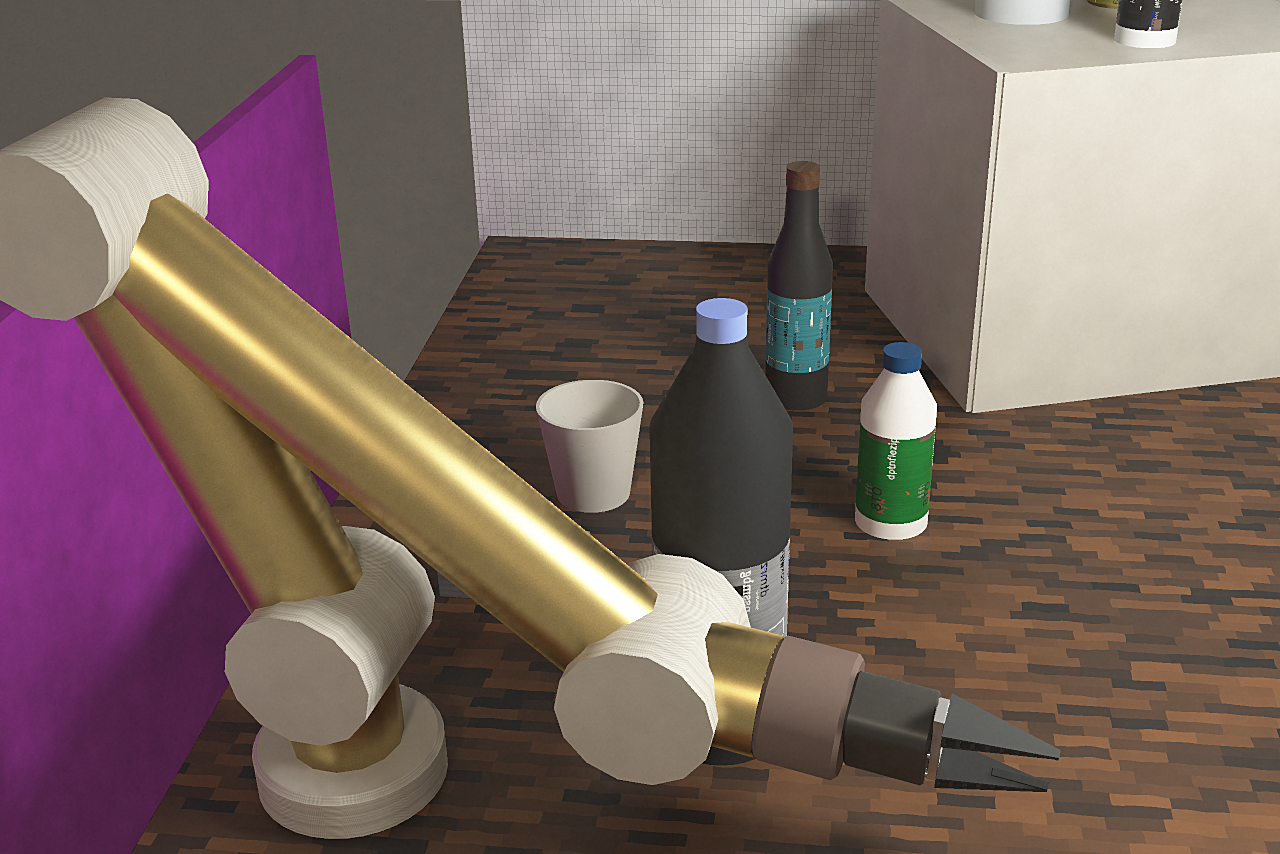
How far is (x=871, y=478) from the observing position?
1213 millimetres

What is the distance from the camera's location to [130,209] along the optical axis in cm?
80.1

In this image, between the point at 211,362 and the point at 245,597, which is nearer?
the point at 211,362

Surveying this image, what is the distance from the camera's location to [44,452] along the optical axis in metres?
1.198

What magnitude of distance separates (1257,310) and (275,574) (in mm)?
984

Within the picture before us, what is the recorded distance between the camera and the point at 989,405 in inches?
55.76

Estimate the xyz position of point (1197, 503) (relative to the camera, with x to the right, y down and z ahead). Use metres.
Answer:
(0.469, 0.064, 1.269)

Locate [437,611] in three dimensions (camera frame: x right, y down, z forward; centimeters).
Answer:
(-15.5, 14.2, 115.7)

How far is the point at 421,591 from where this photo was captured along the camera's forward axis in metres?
0.955

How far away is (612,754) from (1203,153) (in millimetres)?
814

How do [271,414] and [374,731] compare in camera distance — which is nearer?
[271,414]

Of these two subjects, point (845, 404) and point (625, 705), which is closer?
point (625, 705)

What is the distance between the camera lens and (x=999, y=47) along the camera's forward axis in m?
1.335

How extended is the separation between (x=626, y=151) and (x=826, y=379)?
47.6 centimetres

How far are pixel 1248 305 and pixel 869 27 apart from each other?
1.698ft

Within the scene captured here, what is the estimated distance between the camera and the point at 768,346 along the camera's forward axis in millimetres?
1418

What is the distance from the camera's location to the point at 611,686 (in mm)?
851
